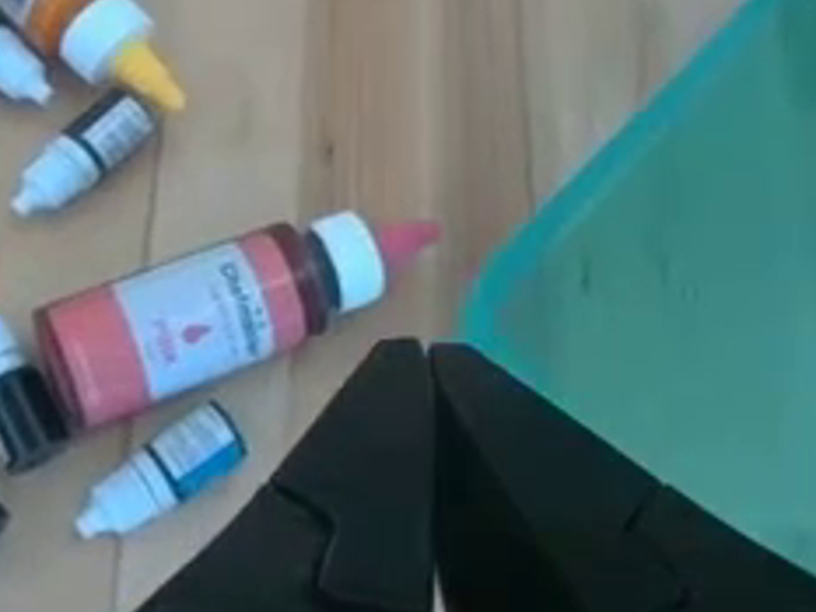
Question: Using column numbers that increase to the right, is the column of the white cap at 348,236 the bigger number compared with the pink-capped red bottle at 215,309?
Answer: yes

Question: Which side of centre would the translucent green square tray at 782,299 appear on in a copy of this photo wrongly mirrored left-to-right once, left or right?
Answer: left

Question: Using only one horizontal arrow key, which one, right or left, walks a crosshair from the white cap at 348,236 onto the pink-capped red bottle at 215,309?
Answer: left

